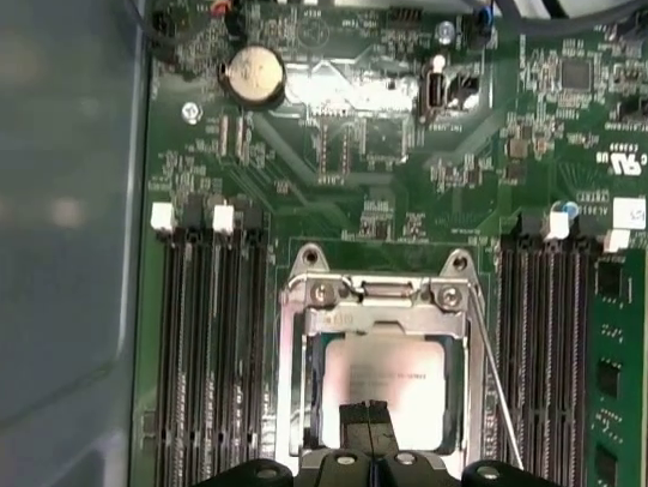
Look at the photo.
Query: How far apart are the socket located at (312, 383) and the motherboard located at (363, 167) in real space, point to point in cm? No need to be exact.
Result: 8
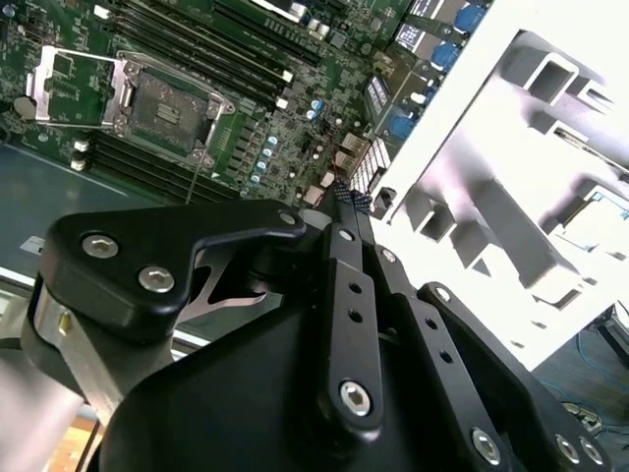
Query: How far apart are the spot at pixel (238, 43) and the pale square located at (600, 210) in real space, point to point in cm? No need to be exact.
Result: 37
